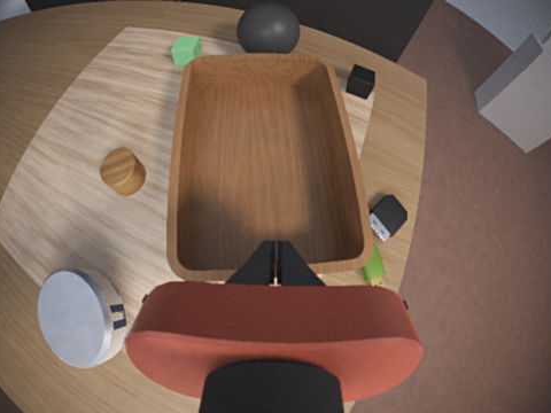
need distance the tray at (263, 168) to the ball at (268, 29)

14.2cm

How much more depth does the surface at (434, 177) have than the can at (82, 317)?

115.0cm

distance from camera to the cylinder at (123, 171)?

18.2cm

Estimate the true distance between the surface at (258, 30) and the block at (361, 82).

12.0cm

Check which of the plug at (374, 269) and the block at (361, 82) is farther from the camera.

the block

